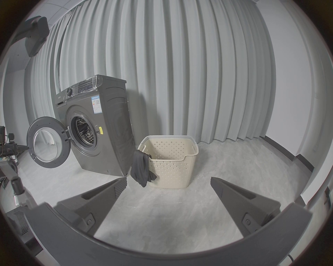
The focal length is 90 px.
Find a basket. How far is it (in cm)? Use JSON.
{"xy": [172, 160], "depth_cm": 51.9}
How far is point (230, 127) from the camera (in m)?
1.184
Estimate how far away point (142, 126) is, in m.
1.184
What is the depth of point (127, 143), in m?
0.829
